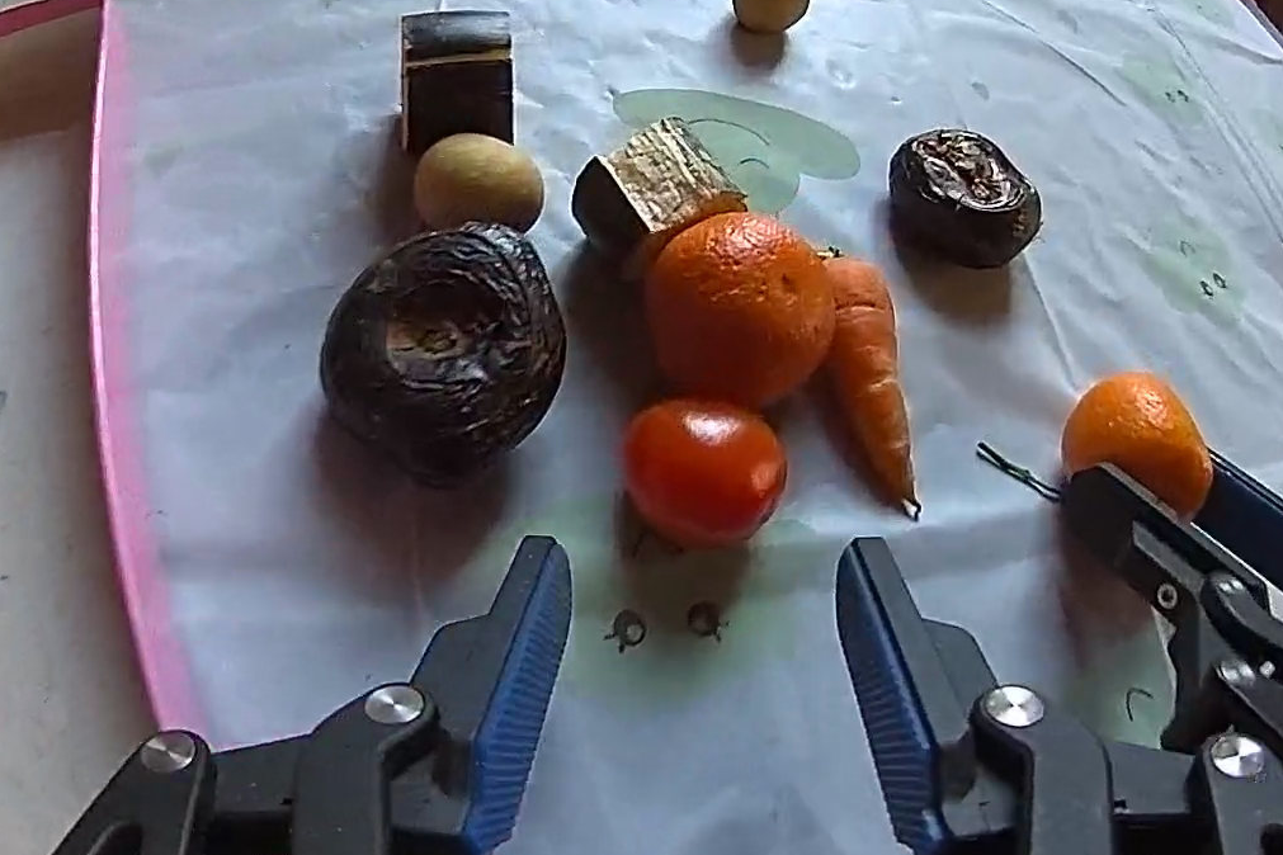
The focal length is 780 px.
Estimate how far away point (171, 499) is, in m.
0.12
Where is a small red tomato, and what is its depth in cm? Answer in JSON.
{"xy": [703, 473], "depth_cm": 13.6}
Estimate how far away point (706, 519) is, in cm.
13.7
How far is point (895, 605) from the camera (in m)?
0.09
